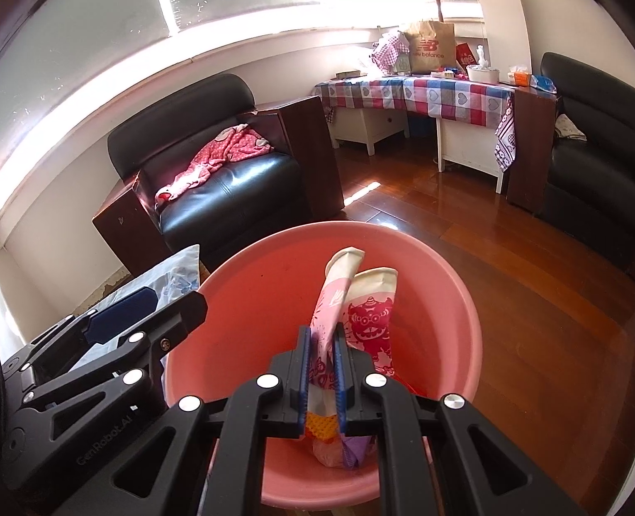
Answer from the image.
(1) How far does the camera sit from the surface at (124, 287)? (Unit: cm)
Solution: approximately 30.1 cm
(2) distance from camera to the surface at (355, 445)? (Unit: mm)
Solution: approximately 204 mm
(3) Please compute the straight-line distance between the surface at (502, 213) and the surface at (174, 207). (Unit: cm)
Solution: approximately 132.5 cm
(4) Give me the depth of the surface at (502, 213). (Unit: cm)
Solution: approximately 88.0 cm
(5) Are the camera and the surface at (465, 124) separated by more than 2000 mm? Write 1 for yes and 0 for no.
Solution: 0
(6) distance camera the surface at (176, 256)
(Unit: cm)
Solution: approximately 30.6 cm
